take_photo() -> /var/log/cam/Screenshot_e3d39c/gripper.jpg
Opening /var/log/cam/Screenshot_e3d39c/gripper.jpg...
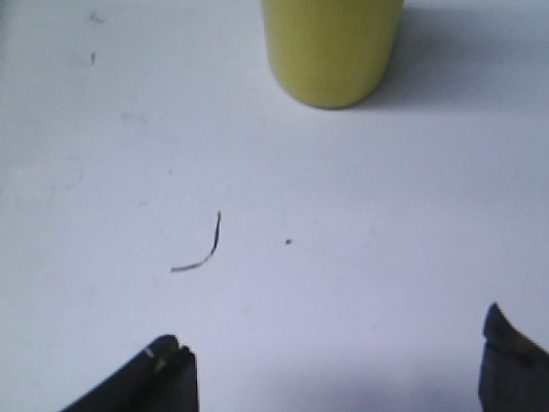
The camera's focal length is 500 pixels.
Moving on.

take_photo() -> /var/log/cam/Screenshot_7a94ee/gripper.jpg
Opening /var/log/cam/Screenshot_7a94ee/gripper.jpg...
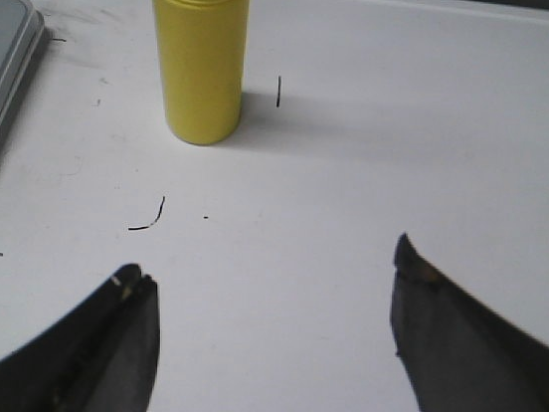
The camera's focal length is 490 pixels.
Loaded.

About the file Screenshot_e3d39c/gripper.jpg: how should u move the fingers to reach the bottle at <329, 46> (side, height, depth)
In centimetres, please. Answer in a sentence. It's 0.2 cm left, 6.8 cm up and 12.9 cm forward.
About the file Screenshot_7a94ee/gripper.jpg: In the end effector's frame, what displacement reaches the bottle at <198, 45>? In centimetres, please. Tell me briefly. Estimate: 4.5 cm left, 3.1 cm up and 21.7 cm forward.
